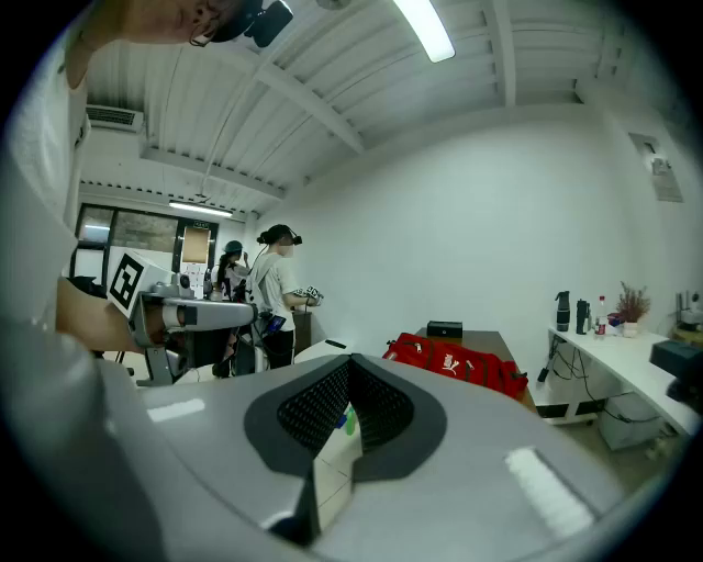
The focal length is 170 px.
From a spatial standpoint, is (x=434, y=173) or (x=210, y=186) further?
(x=210, y=186)

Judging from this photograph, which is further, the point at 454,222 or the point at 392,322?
the point at 392,322

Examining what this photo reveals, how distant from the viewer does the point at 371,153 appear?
1581mm

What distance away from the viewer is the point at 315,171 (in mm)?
2147

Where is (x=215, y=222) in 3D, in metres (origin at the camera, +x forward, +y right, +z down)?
(2.964, -3.034, -1.243)

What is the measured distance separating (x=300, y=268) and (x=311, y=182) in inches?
49.47

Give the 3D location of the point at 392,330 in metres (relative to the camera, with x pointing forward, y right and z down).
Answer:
(1.406, 0.350, 0.465)

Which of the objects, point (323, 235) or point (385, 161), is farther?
point (323, 235)

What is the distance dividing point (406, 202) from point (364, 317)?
114.0 cm

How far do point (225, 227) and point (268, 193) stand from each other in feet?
5.505

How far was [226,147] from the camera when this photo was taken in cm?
143.4

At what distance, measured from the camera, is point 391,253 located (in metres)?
1.439

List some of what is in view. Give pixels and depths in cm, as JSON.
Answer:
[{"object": "backpack", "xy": [455, 361], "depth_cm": 45.3}]

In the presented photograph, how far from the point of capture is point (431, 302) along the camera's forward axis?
1.227 meters

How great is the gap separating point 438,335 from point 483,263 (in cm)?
60.2

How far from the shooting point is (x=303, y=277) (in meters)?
2.149

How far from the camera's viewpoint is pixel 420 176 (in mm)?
1279

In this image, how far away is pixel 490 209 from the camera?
96.1 cm
